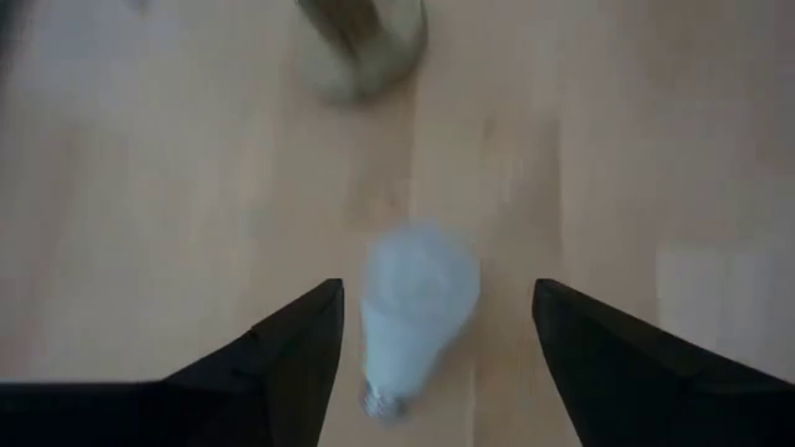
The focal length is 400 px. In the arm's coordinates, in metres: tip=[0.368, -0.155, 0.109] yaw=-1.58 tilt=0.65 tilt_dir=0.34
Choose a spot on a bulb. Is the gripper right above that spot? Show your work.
Bulb: at (424, 271)
Going straight down, the gripper lands at: (474, 314)
Offset right in the picture: about -0.019 m
Offset up in the picture: about 0.019 m
Picture right, in the arm's axes = (cos(yaw), sin(yaw)) = (cos(-1.58), sin(-1.58)) = (-0.009, -1.000)
Picture up, in the arm's axes = (-sin(yaw), cos(yaw)) = (1.000, -0.009)
Move = offset right * picture right + offset up * picture up = -0.019 * (-0.009, -1.000) + 0.019 * (1.000, -0.009) = (0.019, 0.019) m
New position = tip + move = (0.368, -0.155) + (0.019, 0.019) = (0.387, -0.136) m
Distance to move = sqrt(0.019^2 + 0.019^2) = 0.027 m
Lined up (within 0.02 m)? 0.027 >= 0.02, so no
